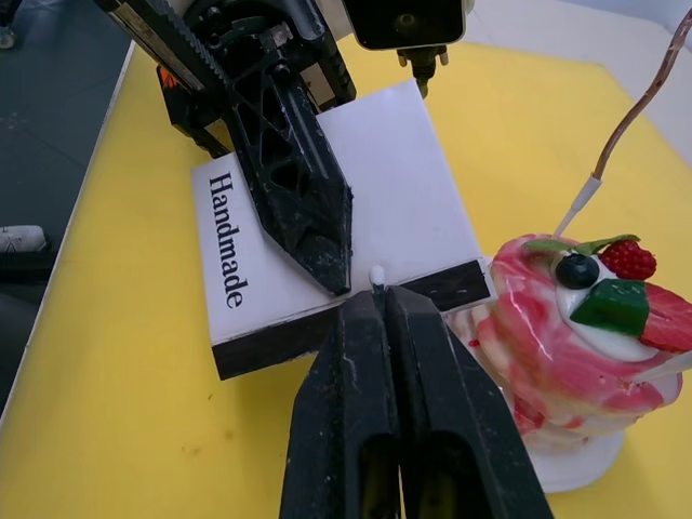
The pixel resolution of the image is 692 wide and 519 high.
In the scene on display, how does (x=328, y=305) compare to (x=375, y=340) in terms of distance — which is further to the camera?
(x=328, y=305)

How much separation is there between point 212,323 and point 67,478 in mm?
86

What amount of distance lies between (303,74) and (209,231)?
0.060 m

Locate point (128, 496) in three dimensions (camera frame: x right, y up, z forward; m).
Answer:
(-0.077, -0.083, 0.150)

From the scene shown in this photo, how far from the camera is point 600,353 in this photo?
0.489 feet

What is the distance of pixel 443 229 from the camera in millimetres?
119

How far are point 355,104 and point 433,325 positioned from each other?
0.294ft

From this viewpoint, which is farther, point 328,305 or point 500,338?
point 500,338

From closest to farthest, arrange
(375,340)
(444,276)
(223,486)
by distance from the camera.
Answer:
1. (375,340)
2. (444,276)
3. (223,486)

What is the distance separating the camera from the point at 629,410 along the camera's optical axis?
147mm

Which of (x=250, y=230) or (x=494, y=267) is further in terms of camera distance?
(x=494, y=267)

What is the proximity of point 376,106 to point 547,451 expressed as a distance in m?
0.160

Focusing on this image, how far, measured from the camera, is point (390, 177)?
0.415 ft

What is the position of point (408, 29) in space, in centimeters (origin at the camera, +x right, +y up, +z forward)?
(2.2, 8.0, 14.4)

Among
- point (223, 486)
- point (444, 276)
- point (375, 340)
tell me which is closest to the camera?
point (375, 340)

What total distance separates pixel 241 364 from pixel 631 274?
0.478 feet

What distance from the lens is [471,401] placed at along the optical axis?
63 millimetres

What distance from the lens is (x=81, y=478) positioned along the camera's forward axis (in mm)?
151

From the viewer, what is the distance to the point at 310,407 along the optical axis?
0.211ft

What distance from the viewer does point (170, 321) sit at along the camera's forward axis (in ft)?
0.622

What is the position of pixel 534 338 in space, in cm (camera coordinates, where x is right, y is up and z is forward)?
(6.9, -2.8, 15.5)

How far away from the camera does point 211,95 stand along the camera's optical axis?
0.443 ft

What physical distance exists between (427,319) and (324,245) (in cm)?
4.9
